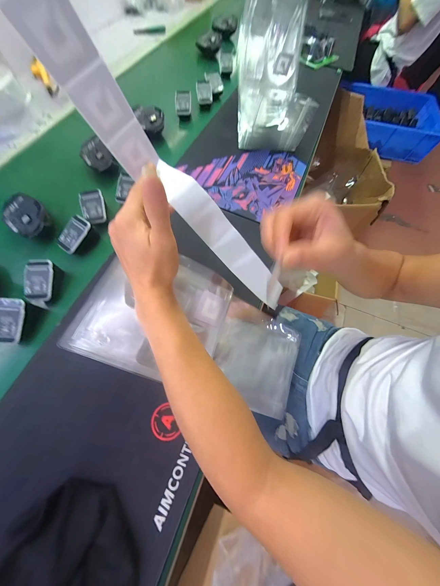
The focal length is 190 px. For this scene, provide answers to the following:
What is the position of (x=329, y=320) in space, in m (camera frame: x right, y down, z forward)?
(0.626, 0.156, 1.084)

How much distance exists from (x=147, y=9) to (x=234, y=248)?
4.653 ft

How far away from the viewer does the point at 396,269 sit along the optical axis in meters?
0.305

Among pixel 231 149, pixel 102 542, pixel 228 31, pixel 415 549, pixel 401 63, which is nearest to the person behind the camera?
pixel 415 549

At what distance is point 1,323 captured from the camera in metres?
0.297

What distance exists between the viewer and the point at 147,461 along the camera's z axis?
33.2cm

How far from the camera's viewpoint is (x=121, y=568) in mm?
224

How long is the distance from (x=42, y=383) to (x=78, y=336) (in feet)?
0.689

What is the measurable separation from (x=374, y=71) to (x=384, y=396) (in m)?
1.663

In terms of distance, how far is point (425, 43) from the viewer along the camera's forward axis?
99.3 cm

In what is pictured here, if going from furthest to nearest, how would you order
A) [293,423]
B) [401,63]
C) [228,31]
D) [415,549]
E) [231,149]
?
[401,63], [228,31], [231,149], [293,423], [415,549]

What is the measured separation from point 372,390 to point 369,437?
6.9 centimetres

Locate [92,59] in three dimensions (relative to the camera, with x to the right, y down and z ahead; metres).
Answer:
(-0.103, -0.189, 0.153)

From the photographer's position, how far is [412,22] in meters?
0.903

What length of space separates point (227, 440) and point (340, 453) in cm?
31.5

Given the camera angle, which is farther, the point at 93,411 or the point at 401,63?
the point at 401,63

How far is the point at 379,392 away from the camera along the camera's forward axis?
0.307 metres

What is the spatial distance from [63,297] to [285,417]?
20.26 inches

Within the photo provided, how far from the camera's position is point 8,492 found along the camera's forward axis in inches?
9.50

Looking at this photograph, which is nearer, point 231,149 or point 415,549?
point 415,549

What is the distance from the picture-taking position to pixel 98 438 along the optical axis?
0.329 m

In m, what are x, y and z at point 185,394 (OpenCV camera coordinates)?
(-0.034, 0.101, 0.189)

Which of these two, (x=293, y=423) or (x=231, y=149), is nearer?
(x=293, y=423)
